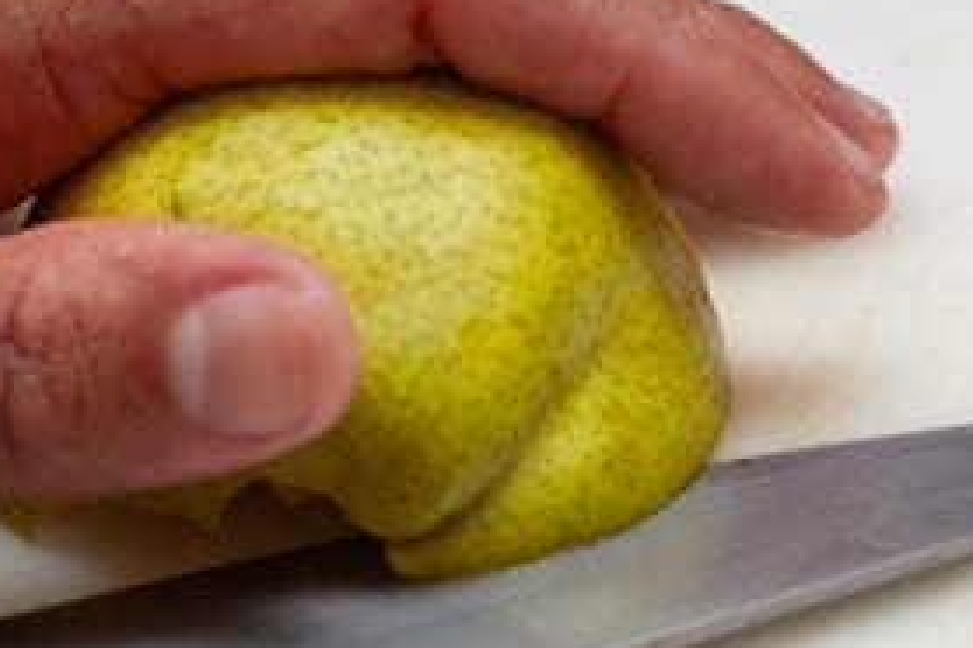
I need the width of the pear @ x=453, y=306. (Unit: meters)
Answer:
about 0.072 meters
